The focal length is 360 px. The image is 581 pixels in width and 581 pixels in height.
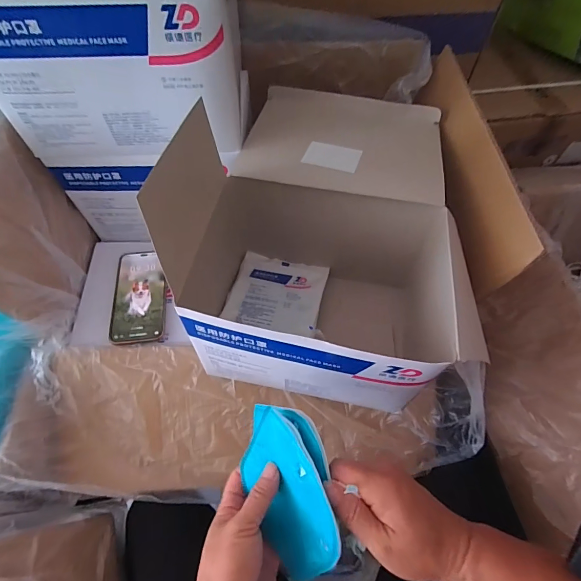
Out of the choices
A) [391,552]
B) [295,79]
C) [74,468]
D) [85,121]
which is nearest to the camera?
[391,552]

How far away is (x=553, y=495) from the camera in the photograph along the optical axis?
486 mm

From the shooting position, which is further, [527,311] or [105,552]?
[527,311]

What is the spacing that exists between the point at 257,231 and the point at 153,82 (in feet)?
0.735

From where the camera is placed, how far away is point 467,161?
471 millimetres

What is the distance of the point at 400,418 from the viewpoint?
50.6 centimetres

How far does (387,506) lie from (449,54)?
0.593 meters

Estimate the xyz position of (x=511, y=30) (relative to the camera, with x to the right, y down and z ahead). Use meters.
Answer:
(0.556, -0.654, 0.903)

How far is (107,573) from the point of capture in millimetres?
469

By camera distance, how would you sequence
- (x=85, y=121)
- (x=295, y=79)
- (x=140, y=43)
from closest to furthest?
(x=140, y=43)
(x=85, y=121)
(x=295, y=79)

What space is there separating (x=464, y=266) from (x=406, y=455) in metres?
0.286

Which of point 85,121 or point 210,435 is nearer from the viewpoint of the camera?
point 85,121

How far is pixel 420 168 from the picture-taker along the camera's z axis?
45.2 cm

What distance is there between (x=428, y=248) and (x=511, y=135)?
1.750 feet

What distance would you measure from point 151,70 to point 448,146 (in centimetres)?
39.6

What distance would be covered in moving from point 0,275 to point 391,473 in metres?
0.457

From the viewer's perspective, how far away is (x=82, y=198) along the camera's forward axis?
536mm

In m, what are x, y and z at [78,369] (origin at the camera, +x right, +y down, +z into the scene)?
(-0.295, 0.110, 0.497)

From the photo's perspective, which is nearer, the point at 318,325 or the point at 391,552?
the point at 391,552

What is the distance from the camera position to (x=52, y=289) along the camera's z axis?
0.478m

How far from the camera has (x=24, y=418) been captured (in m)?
0.449

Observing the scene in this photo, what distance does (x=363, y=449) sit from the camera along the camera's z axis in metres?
0.511

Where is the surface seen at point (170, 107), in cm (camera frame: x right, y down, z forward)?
(-13.6, -20.7, 40.4)
